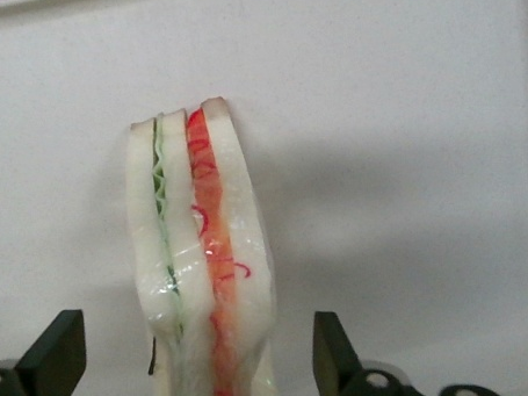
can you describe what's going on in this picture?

a sandwich, or something made to look like one, stands out against a plain, pale surface, with white layers around a thin green strip and a red-orange strip. two dark gripper fingers poke in from the bottom corners, one on each side of it.

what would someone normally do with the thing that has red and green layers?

it's normally eaten as a snack or a light meal.

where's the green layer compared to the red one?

the green layer is to the left of the red one, with a white layer between them.

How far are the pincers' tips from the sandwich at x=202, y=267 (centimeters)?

About 2.3cm

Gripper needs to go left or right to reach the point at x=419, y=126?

Right

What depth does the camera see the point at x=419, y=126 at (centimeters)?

About 22.1cm

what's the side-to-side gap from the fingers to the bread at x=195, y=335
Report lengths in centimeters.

Left 0.1cm

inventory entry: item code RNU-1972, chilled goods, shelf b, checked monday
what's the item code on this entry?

the item code is RNU-1972.

